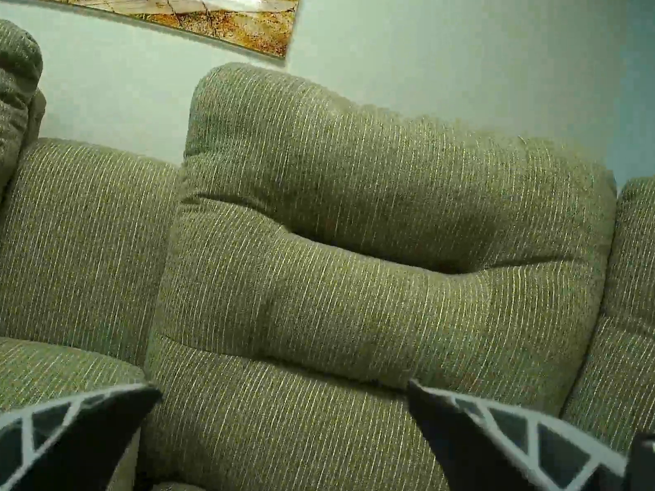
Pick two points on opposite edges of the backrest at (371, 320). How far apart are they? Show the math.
True size ≈ 62.6 cm
Edges: (165, 267), (576, 373)
Apparent size = √((576 − 165)² + (373 − 267)²) = 424 px
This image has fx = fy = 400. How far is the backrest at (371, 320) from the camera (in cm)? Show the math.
Distance = focal length × true size ÷ apparent size = 400 × 62.6 ÷ 424 = 59.1 cm
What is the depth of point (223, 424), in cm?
56.4
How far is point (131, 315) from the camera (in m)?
0.679
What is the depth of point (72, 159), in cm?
68.7
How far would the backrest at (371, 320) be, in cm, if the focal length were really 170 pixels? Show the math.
Distance = focal length × true size ÷ apparent size = 170 × 62.6 ÷ 424 = 25.1 cm
